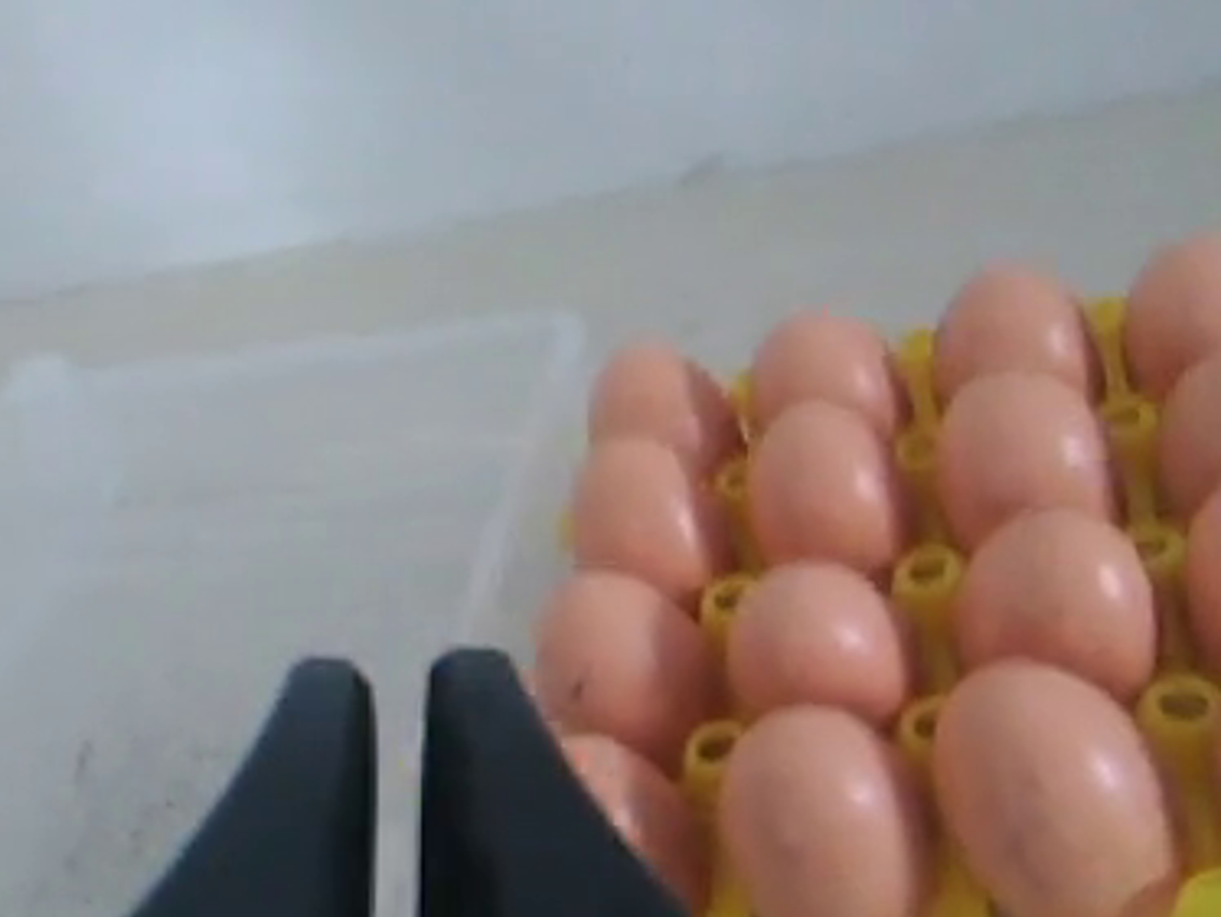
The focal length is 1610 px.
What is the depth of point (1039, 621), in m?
0.329
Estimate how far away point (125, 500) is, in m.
0.637
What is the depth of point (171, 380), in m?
0.654
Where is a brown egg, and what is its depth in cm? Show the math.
Pixel: (1046, 781)
Endpoints: (959, 853), (1149, 758)
Apparent span = sqrt((1149 - 959)**2 + (853 - 758)**2) = 212 px
Actual span ~ 3.8 cm
Depth = focal length * actual span / apparent span = 1610 * 3.8 / 212 = 28.9 cm
